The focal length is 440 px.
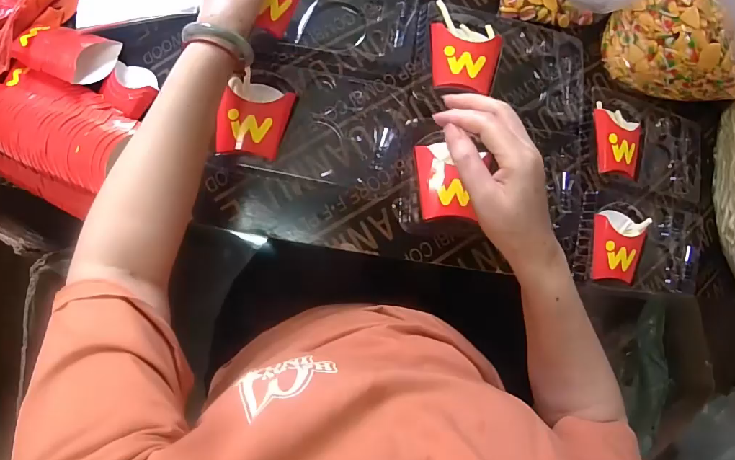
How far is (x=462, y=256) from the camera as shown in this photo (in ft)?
1.514

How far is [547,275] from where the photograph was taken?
0.327 meters

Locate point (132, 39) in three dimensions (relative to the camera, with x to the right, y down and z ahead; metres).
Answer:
(-0.277, -0.224, 0.434)

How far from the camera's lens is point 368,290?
768mm

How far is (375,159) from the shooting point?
0.447 m

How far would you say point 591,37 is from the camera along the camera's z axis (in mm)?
484

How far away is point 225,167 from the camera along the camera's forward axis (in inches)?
17.35

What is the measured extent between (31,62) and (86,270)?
30.6 cm

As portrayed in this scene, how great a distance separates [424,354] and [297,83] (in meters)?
0.302

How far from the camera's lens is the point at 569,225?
0.472 meters

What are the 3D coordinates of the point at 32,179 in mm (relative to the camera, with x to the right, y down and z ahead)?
(-375, -52, 390)

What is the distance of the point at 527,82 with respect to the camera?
47.2 cm

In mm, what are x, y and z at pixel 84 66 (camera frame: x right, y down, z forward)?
(-311, -178, 389)

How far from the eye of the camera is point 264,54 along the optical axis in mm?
446

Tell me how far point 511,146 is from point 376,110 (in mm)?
183
